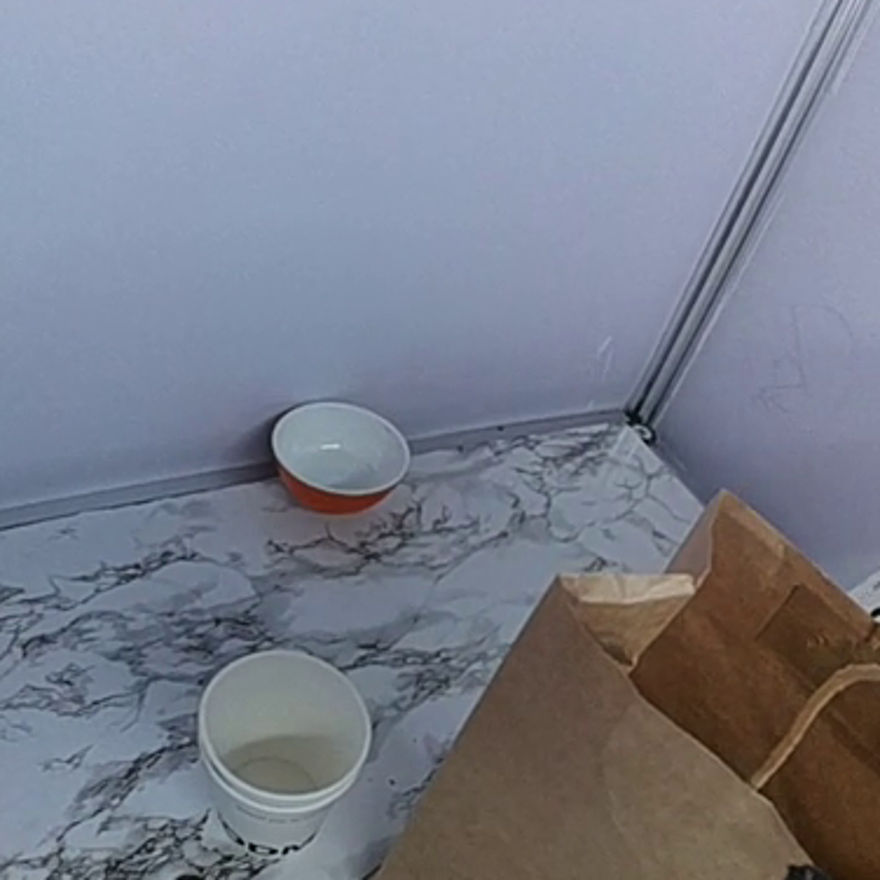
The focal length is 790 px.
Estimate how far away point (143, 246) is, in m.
0.50
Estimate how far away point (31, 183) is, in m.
0.42
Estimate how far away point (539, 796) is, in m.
0.28
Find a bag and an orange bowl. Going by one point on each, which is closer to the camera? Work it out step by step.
Bag: pixel (581, 878), depth ≈ 27.3 cm
Orange bowl: pixel (342, 457), depth ≈ 69.3 cm
Depths: 27.3 < 69.3
Answer: bag
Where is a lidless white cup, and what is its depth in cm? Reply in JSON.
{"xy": [284, 724], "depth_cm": 42.6}
